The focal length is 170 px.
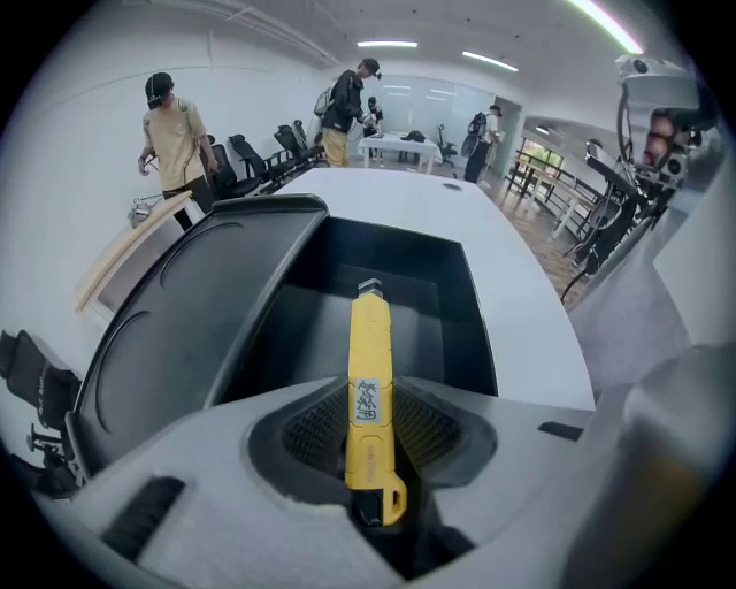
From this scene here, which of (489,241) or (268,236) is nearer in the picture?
(268,236)

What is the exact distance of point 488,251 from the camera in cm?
24.2

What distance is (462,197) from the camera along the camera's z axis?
39.1 cm

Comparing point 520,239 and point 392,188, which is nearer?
point 520,239

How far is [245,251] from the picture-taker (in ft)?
0.343

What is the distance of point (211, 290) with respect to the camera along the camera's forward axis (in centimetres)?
8.5

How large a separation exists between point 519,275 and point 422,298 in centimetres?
17.8

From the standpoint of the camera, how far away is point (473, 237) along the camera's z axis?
0.871 ft

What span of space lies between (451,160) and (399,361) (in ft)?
19.806

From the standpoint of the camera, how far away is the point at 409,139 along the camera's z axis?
1512 mm

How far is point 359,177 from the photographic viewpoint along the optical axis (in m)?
0.460

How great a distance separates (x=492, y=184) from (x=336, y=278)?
494.3cm

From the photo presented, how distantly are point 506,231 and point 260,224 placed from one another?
413 mm

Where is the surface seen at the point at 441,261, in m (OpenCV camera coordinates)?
(0.069, -0.029, 0.155)

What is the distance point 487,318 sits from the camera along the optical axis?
0.541 ft

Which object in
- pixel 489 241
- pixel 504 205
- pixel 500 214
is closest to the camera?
pixel 489 241

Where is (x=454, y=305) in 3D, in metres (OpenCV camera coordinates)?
(0.070, 0.010, 0.132)

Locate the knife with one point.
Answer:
(369, 356)
